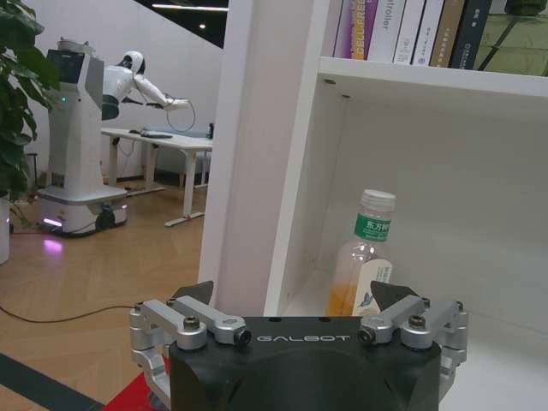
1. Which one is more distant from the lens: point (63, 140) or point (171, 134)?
point (171, 134)
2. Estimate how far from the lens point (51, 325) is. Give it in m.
1.52m
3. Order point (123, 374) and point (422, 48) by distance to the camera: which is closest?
point (422, 48)
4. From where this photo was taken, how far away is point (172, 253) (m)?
2.46m
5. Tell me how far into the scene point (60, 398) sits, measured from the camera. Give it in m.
1.17m
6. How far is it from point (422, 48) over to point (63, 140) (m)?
2.54m
